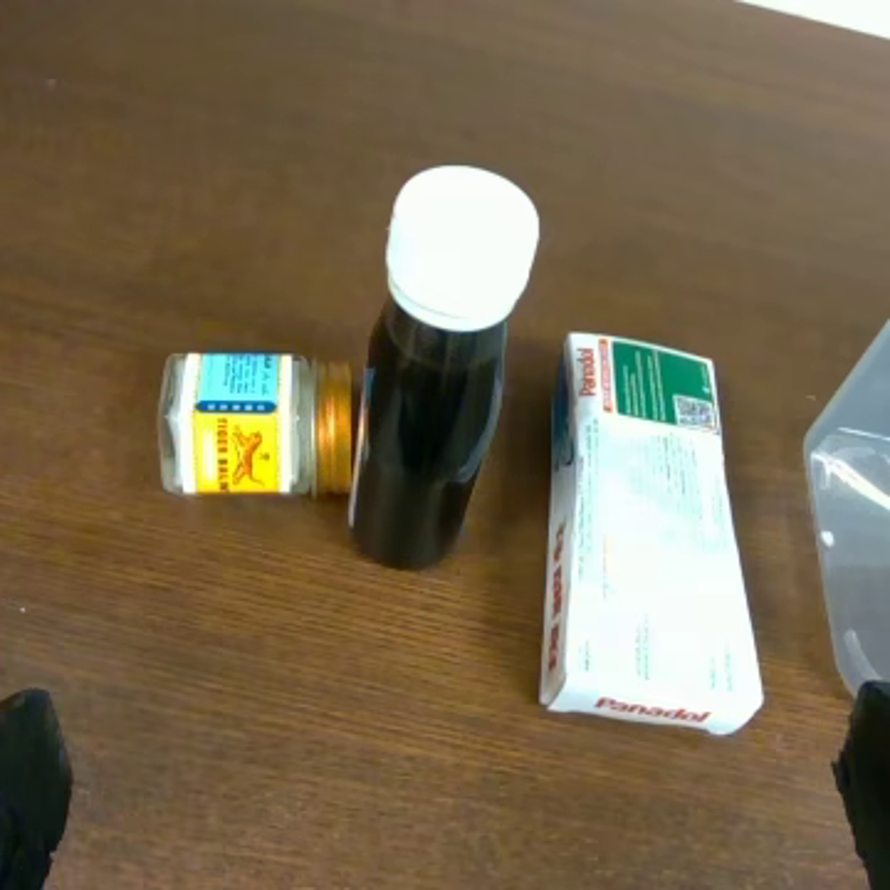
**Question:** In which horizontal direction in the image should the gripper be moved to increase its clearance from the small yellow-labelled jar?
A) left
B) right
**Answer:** B) right

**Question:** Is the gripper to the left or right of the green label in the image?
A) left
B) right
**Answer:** A) left

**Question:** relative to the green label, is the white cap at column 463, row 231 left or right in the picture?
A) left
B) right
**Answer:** A) left

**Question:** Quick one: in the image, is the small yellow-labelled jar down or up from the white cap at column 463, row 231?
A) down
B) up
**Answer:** A) down

